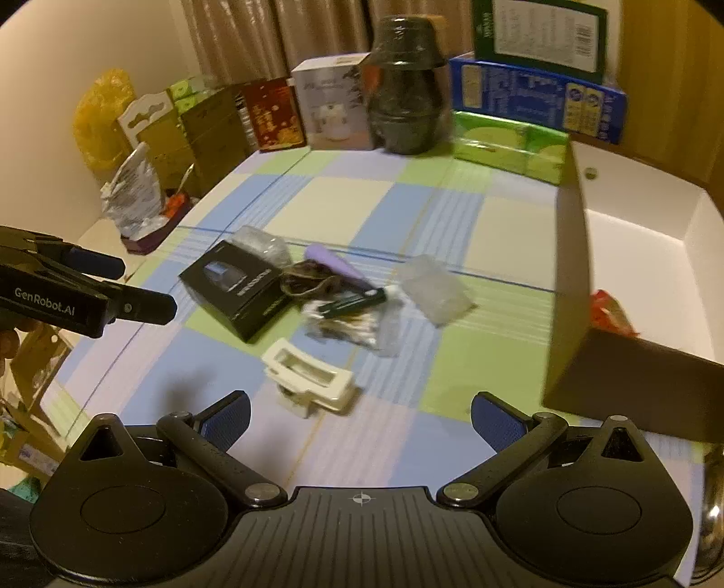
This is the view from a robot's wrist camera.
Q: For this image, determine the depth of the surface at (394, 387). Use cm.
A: That's 30.0 centimetres.
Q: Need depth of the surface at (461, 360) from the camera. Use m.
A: It's roughly 0.308 metres from the lens.
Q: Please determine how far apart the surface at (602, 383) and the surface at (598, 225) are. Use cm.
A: approx 31.0 centimetres
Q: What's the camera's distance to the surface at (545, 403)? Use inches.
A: I'd say 10.2 inches.
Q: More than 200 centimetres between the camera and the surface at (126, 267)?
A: No.
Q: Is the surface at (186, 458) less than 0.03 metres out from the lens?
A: No.
